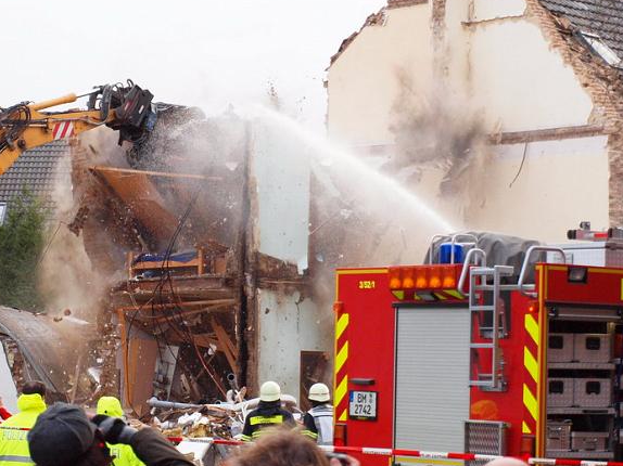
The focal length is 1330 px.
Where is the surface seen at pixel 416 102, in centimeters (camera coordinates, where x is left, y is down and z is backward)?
(-176, -220, -2252)

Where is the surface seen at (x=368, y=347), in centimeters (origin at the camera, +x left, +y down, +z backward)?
(-44, 89, -1041)

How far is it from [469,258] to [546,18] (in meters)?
12.4

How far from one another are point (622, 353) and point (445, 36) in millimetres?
13439

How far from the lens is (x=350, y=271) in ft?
34.9

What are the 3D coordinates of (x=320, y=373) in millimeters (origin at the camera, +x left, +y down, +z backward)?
(-134, 2044, -19339)

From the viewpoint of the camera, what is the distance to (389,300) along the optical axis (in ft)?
33.8

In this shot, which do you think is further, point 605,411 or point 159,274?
point 159,274

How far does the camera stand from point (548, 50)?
69.4ft

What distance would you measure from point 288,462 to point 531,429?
6062 mm

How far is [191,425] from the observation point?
55.8 ft

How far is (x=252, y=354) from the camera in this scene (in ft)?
60.4

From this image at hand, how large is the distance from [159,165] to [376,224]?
3.30 metres

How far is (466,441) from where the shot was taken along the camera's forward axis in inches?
376

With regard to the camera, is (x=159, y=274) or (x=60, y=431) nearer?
(x=60, y=431)

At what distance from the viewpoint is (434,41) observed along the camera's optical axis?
74.2 feet

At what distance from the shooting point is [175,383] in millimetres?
19696

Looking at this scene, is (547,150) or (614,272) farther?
(547,150)

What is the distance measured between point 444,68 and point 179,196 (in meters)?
5.77

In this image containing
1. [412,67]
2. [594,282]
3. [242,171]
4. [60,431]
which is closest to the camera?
[60,431]

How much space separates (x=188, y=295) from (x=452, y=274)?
31.7ft

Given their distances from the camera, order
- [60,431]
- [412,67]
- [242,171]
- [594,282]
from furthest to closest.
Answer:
1. [412,67]
2. [242,171]
3. [594,282]
4. [60,431]

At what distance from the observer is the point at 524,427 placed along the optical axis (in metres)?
9.29
